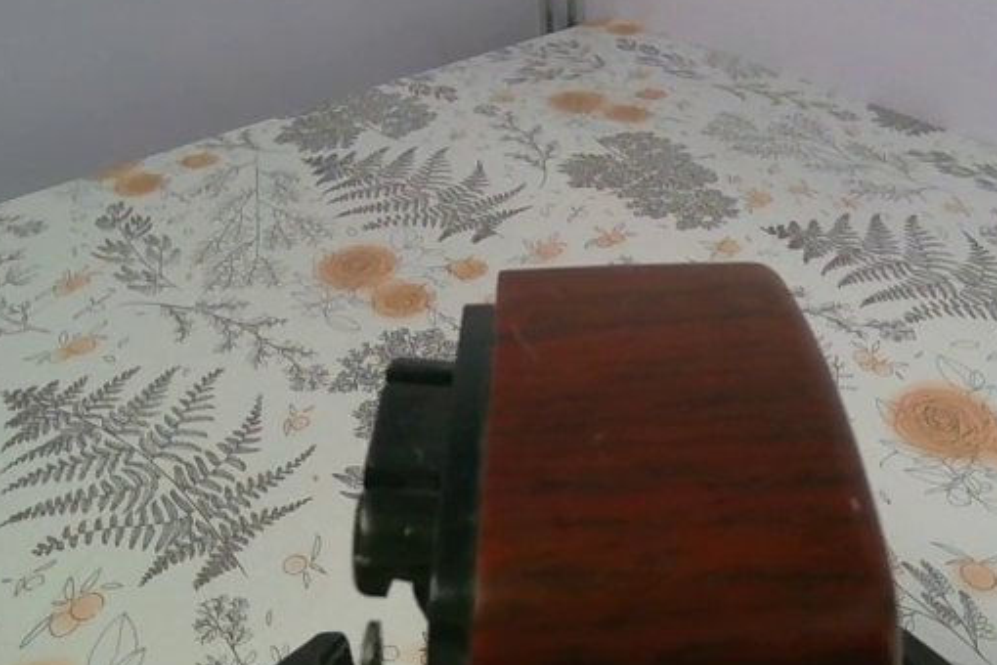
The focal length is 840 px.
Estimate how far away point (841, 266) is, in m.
0.432
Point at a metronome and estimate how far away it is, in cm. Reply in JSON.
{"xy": [667, 556], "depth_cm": 7.0}
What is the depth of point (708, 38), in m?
0.674
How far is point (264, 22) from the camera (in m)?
0.593
